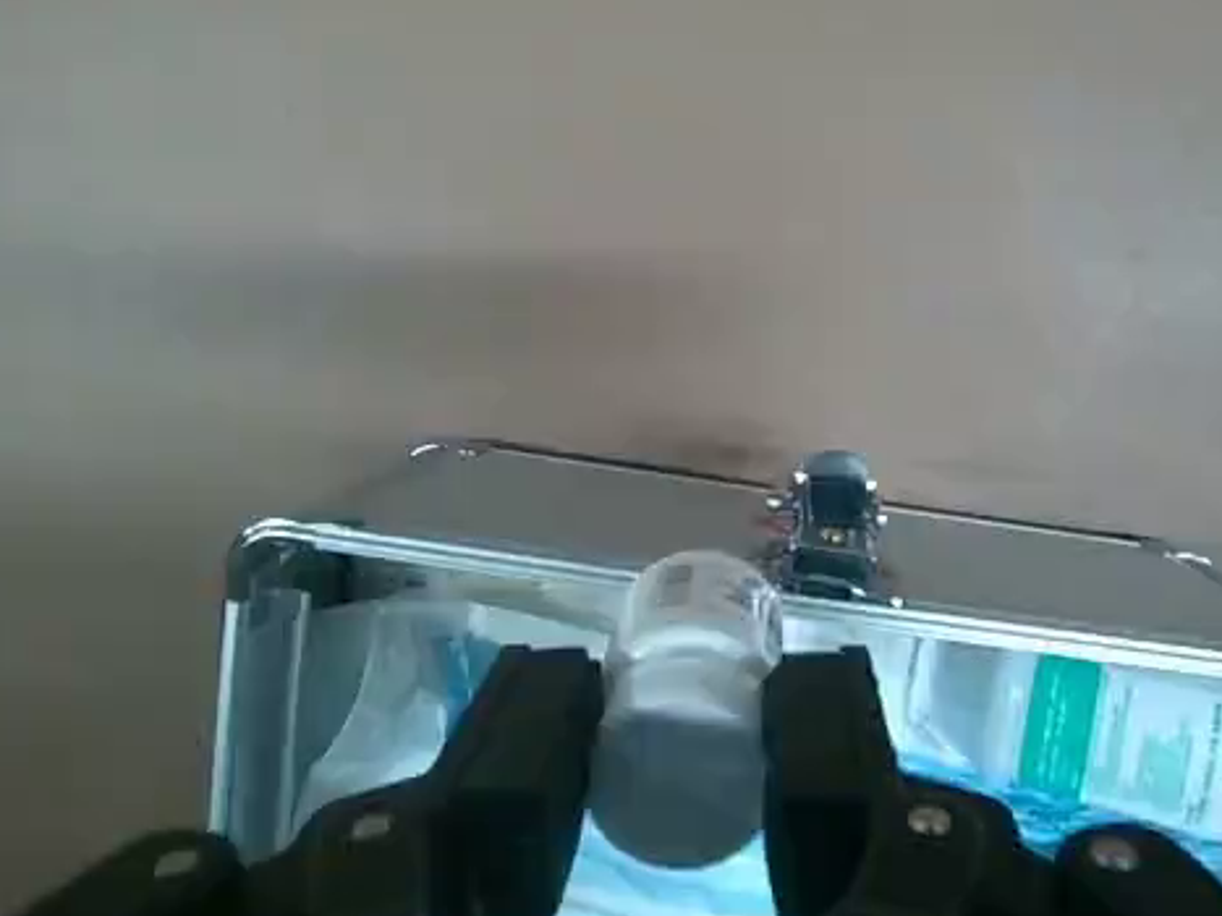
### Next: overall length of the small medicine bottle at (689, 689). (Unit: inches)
1.9in or so.

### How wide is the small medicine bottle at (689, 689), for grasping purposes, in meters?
0.020m or so.

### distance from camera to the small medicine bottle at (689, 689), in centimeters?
Close to 12.9cm.

